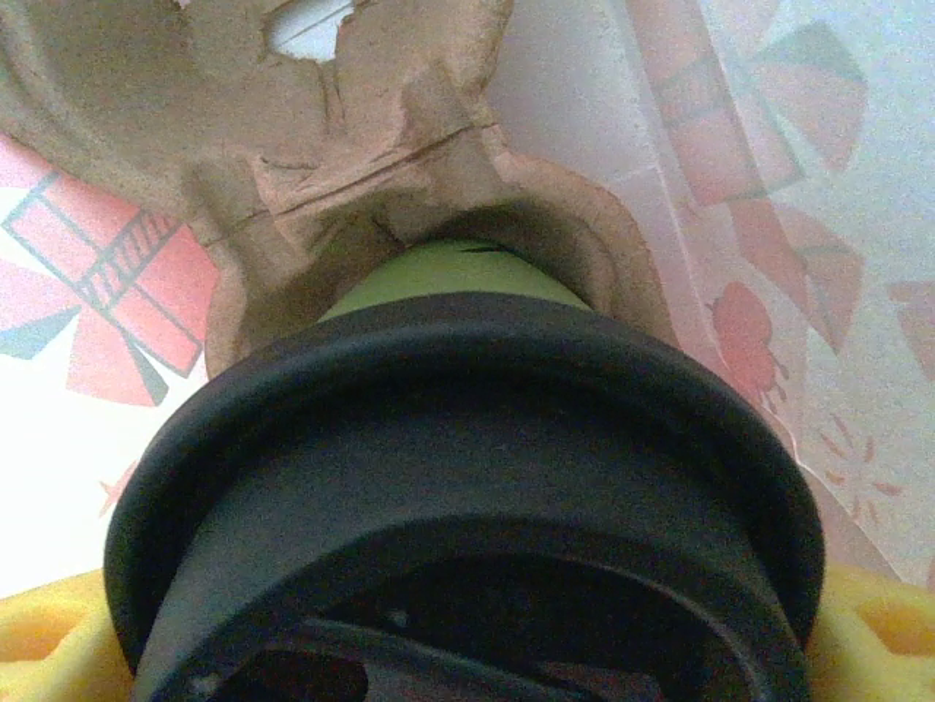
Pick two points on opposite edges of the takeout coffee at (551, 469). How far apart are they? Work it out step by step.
Actual size ≈ 7.4 cm
Edges: (136, 471), (796, 468)
Size in pixels = √((796 − 136)² + (471 − 468)²) = 660 px
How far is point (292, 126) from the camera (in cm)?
13.4
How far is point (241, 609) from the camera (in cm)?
5.0
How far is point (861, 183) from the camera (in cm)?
13.9
